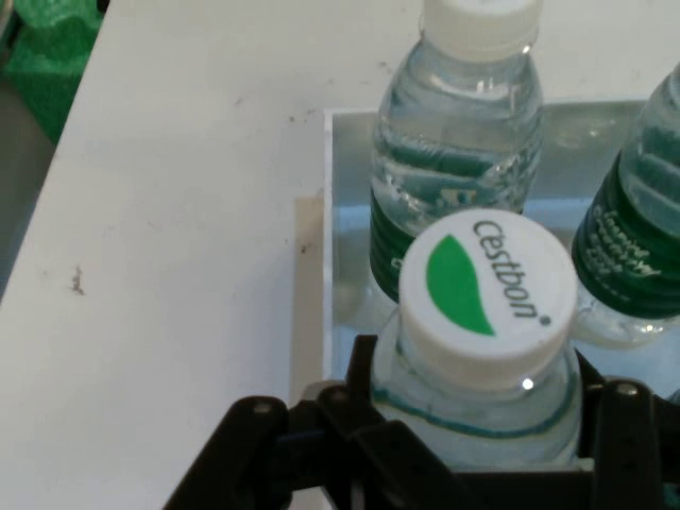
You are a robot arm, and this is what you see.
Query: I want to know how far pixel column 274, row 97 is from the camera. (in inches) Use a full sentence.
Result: The depth of pixel column 274, row 97 is 16.2 in.
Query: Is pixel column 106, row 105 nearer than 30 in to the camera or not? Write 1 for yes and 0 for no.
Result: 1
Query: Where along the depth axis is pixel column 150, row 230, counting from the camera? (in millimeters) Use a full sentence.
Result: The camera is separated from pixel column 150, row 230 by 366 mm.
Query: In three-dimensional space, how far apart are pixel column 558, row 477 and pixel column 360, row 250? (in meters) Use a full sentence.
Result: distance from pixel column 558, row 477 to pixel column 360, row 250 is roughly 0.245 m
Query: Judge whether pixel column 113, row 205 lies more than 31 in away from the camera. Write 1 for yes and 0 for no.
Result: 0
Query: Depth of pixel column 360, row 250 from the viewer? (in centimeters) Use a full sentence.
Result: Pixel column 360, row 250 lies at roughly 34.8 cm from the camera.
